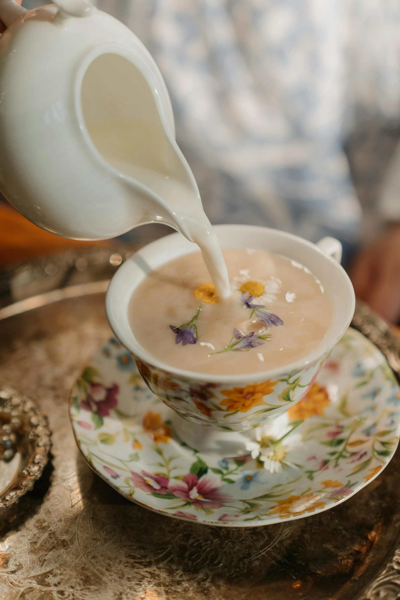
**Actual length of the teacup rim, please. I need it in m.**
0.087

**Give me the width of the white daisy floret at pixel column 275, row 444, please. I need it in m.**
0.024

**Along the viewing direction, how far away is the teacup rim? I need it in m.**
0.254

